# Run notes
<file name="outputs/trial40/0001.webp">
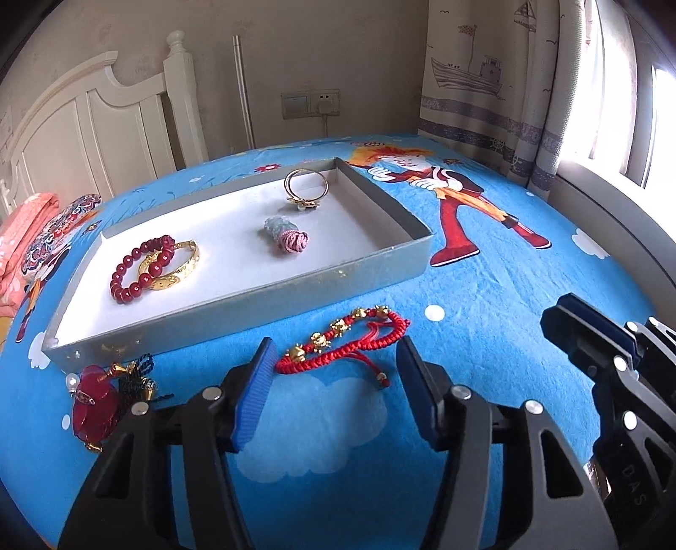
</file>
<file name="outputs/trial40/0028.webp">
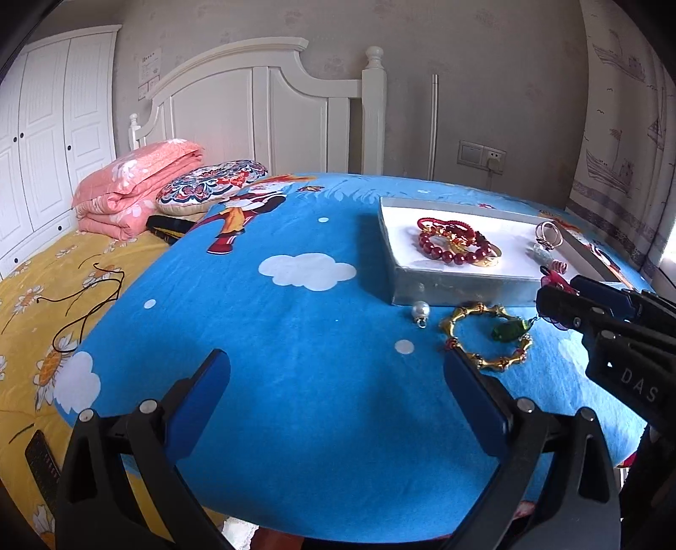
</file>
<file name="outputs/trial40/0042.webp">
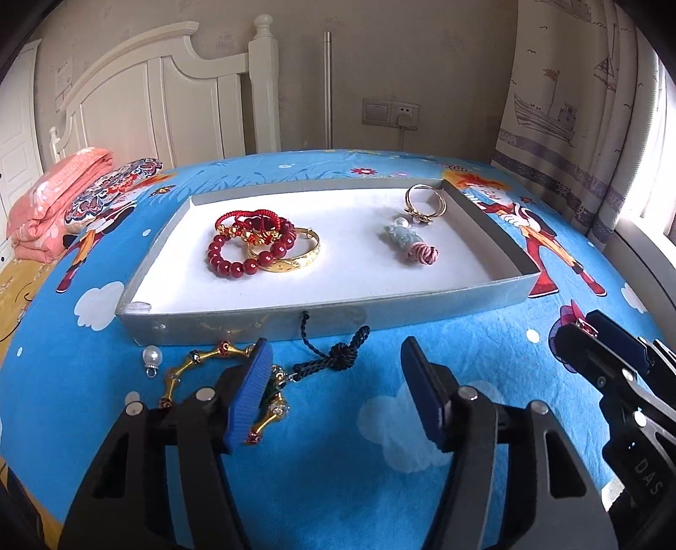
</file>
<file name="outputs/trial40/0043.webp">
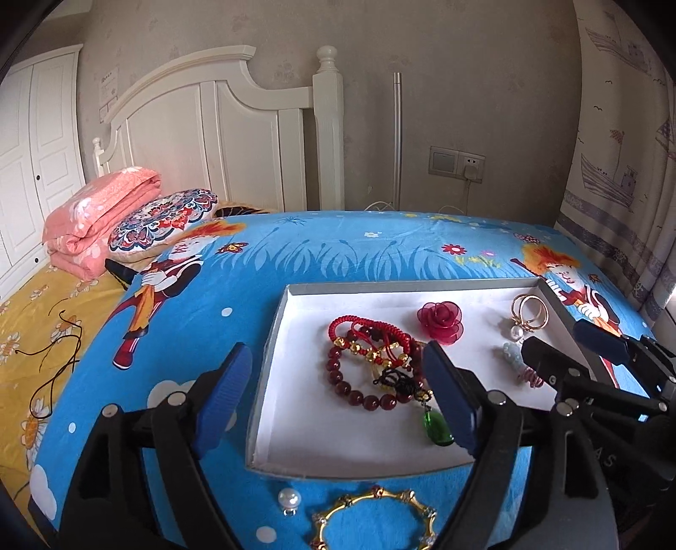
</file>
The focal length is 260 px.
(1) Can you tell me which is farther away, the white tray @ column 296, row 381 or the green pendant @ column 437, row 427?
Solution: The white tray is more distant.
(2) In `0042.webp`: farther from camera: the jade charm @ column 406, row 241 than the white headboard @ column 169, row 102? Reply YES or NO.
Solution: NO
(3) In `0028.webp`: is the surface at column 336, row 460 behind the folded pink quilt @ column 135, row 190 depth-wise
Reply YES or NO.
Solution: NO
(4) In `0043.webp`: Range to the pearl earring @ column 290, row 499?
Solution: 11.0 centimeters, roughly.
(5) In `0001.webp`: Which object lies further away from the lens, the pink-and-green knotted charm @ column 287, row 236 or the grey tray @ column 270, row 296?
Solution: The pink-and-green knotted charm.
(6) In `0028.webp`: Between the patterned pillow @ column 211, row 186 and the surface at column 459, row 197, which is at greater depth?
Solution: The patterned pillow @ column 211, row 186 is deeper.
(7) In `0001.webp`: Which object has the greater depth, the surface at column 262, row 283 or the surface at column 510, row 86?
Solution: Probably the surface at column 510, row 86.
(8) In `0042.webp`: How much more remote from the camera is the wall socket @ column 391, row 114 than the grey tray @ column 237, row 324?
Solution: Roughly 55.4 centimeters.
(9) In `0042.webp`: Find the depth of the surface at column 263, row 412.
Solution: Approximately 11.1 centimeters.
